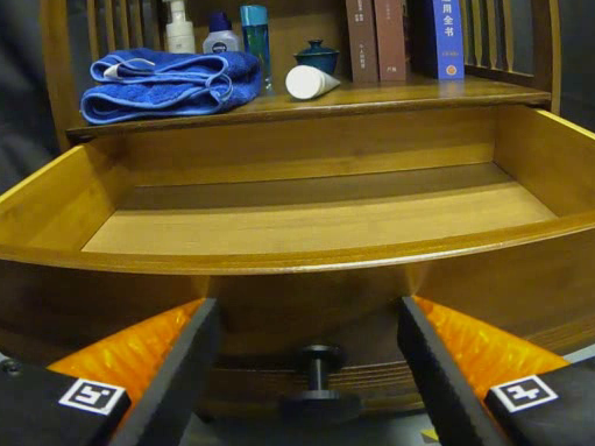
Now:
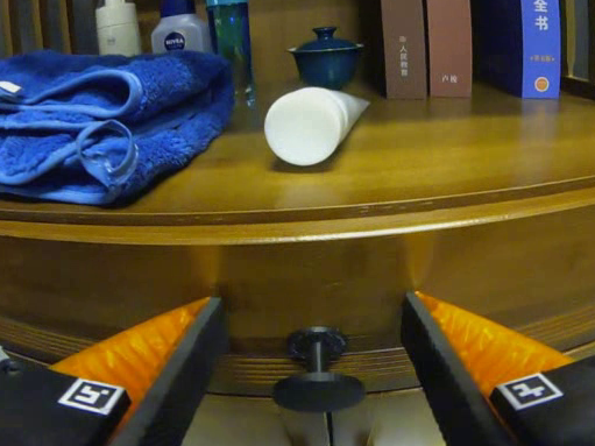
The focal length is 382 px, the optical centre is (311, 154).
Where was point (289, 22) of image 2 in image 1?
[292, 35]
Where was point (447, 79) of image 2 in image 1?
[390, 69]
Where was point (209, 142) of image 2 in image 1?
[253, 98]
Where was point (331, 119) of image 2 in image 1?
[315, 78]
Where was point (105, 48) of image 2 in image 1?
[174, 49]
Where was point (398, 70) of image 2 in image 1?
[359, 64]
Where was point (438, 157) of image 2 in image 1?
[367, 97]
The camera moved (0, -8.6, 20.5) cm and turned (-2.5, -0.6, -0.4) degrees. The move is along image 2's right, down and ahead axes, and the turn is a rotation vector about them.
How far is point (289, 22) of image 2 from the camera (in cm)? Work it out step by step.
Match in image 1: (292, 35)
Lens distortion: too large to triangulate
Depth by eye ≈ 44.8 cm
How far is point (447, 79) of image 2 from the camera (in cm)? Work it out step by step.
Match in image 1: (390, 69)
Lens distortion: too large to triangulate
Depth by eye ≈ 31.0 cm
